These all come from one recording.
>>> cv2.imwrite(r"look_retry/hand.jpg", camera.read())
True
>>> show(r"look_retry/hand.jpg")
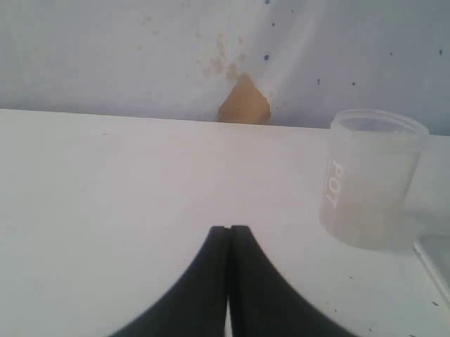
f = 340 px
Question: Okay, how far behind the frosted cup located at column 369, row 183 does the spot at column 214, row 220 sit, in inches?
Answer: 3.0

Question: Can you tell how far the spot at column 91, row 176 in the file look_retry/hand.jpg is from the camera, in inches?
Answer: 20.5

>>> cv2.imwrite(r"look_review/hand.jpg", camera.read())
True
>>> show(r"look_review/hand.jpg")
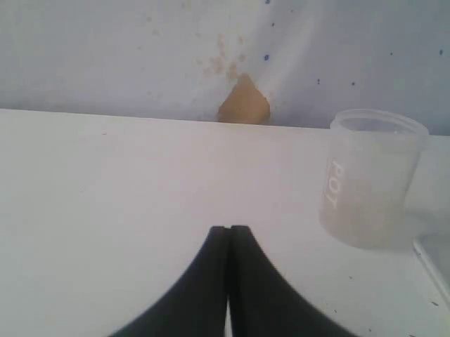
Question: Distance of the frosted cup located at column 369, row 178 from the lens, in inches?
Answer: 14.1

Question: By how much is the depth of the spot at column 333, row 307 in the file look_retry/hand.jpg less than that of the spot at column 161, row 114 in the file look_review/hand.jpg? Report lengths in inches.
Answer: 17.9

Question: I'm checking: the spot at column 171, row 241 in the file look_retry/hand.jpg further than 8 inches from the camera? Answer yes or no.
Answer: Yes.

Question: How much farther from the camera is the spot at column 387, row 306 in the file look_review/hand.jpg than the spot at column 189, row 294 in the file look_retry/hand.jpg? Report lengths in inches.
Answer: 10.2

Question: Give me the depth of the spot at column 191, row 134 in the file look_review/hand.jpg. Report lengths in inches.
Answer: 26.4

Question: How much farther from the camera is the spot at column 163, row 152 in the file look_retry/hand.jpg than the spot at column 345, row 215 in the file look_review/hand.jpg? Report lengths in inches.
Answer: 7.9

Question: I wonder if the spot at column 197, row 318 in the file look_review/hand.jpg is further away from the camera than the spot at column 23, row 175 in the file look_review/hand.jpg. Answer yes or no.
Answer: No.

